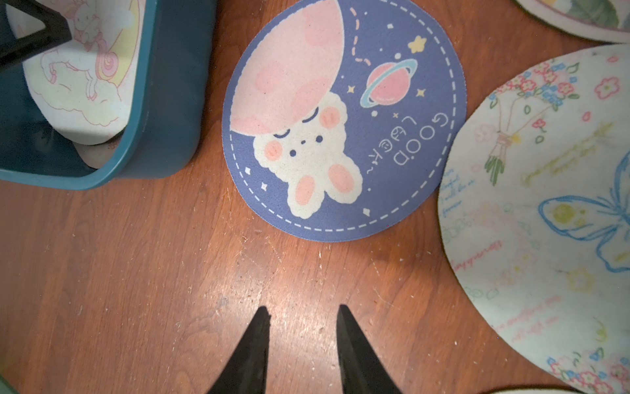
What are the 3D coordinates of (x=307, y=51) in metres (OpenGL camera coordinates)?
(0.002, 0.101, -0.169)

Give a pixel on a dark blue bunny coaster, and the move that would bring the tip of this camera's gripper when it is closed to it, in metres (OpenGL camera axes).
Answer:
(341, 119), offset (0.026, 0.101, -0.065)

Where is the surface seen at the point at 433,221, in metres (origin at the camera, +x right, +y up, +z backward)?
(0.083, -0.017, -0.143)

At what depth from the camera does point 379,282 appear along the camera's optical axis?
0.150m

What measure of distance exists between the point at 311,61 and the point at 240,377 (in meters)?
0.179

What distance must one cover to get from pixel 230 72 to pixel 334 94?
0.309 ft

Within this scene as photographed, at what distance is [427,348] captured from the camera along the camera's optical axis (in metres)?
0.141

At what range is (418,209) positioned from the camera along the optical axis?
146 mm

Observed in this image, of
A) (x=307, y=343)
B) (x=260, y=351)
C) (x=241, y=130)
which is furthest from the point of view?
(x=241, y=130)

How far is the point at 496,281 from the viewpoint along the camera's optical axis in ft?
0.430

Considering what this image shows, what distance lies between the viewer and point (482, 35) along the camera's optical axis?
5.45 inches

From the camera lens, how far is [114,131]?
209 millimetres

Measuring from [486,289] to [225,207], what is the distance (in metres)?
0.189

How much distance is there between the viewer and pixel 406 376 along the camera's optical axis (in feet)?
0.473

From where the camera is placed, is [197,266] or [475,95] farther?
[197,266]

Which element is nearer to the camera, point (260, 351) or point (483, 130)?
point (260, 351)

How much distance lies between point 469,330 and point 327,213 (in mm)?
110

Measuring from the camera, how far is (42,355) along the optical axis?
0.808ft
